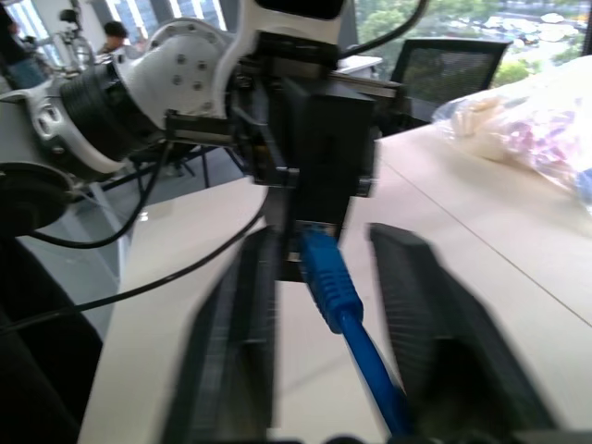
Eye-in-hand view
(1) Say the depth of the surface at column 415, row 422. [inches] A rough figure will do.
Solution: 3 inches
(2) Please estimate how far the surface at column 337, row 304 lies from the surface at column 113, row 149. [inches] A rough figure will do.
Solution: 8 inches
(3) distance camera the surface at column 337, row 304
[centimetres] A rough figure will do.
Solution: 8 centimetres
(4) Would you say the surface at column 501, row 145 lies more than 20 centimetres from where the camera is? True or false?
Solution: true
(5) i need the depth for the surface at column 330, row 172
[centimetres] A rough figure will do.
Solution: 11 centimetres
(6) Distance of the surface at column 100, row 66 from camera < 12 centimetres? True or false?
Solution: false
